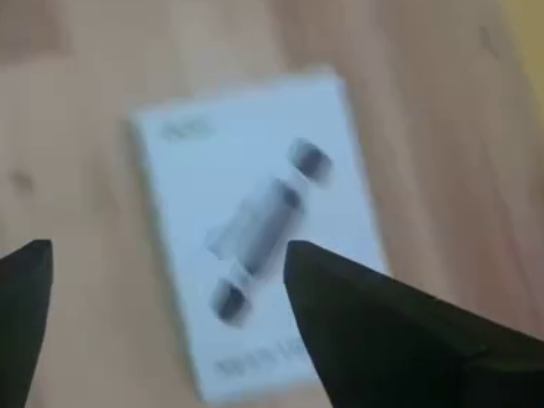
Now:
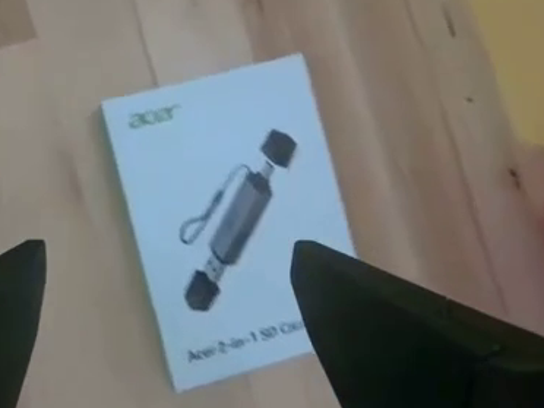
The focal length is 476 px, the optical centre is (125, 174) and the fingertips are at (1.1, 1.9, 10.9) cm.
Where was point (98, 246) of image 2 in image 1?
[127, 253]
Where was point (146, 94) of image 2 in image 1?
[179, 106]
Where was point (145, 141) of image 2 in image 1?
[178, 150]
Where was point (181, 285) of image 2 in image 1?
[209, 294]
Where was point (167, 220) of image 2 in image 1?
[196, 228]
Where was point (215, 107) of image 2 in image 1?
[246, 119]
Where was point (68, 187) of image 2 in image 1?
[99, 197]
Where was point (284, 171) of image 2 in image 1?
[311, 183]
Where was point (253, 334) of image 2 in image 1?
[281, 346]
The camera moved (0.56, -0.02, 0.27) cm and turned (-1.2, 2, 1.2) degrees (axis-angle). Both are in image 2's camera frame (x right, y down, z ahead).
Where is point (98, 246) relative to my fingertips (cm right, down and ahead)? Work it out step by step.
Match in image 1: (127, 253)
Lens distortion: small
Without the rotation = (127, 253) rotated by (1.2, -2, -1.2) degrees = (112, 243)
Disparity in x = 112 - 98 = 14 px
Pixels from centre = 112 - 125 = -13 px
Depth = (focal length · move right - pixels from centre · move ahead) / disparity = (476 · 0.56 - (-13) · 0.27) / 14 = (266.56 - (-3.51)) / 14 = 270.07 / 14 = 19.3 cm
Right of the camera = (x - centre x) · depth / focal length = (98 - 125) · 19.3 / 476 = -1.1 cm
Down from the camera = (y - centre y) · depth / focal length = (246 - 174) · 19.3 / 476 = 2.9 cm
Offset = (right, down, depth) - fingertips = (-1.1, 2.9, 19.3) - (1.1, 1.9, 10.9) = (-2.2, 1.0, 8.4) cm
Between the fingers? no
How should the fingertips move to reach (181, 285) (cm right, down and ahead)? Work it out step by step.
Match in image 1: (209, 294)
Lens distortion: small
Without the rotation = (209, 294) rotated by (1.2, -2, -1.2) degrees = (194, 281)
Disparity in x = 194 - 181 = 13 px
Pixels from centre = 194 - 125 = 69 px
Depth = (focal length · move right - pixels from centre · move ahead) / disparity = (476 · 0.56 - 69 · 0.27) / 13 = (266.56 - 18.63) / 13 = 247.93 / 13 = 19.1 cm
Right of the camera = (x - centre x) · depth / focal length = (181 - 125) · 19.1 / 476 = 2.2 cm
Down from the camera = (y - centre y) · depth / focal length = (285 - 174) · 19.1 / 476 = 4.5 cm
Offset = (right, down, depth) - fingertips = (2.2, 4.5, 19.1) - (1.1, 1.9, 10.9) = (1.1, 2.6, 8.2) cm
Between the fingers? no
